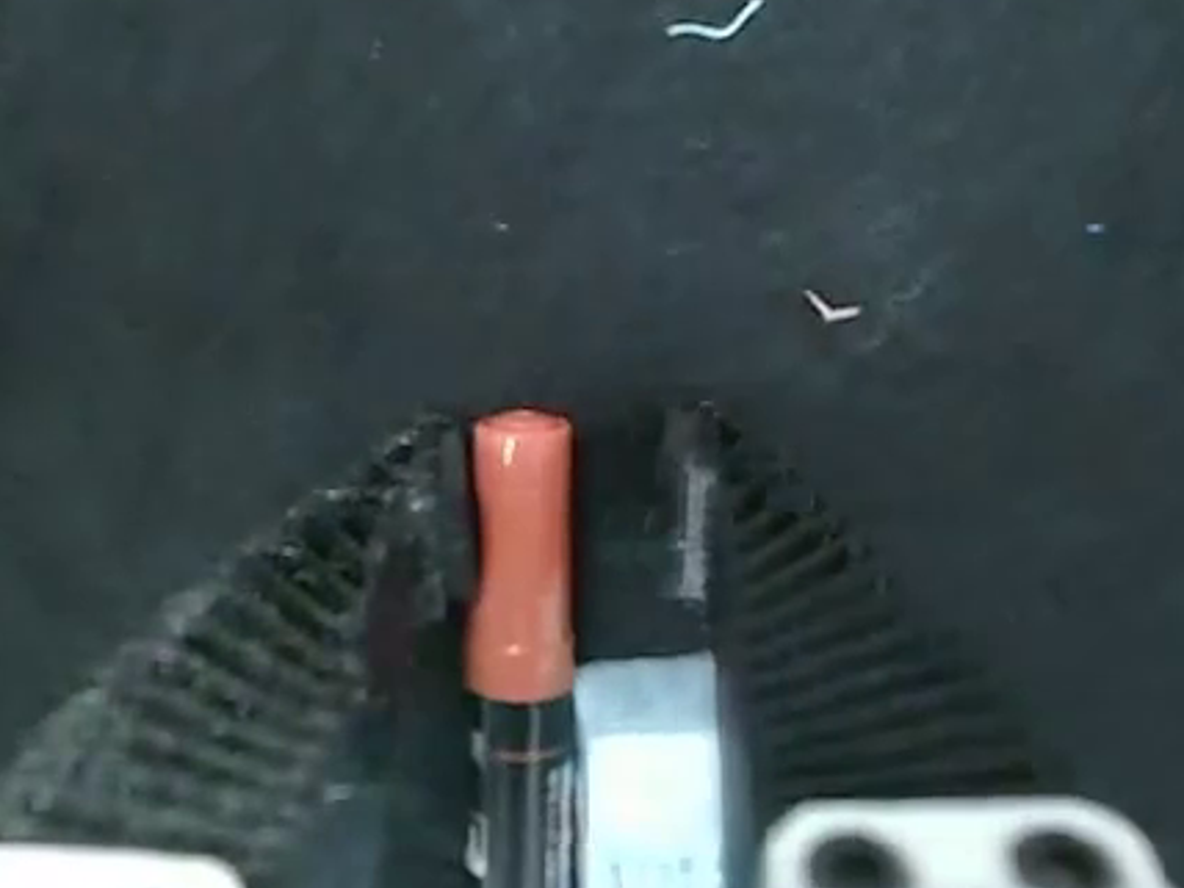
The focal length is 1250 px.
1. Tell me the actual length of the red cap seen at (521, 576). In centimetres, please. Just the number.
2.7
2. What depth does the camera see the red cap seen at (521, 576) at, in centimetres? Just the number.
11.6
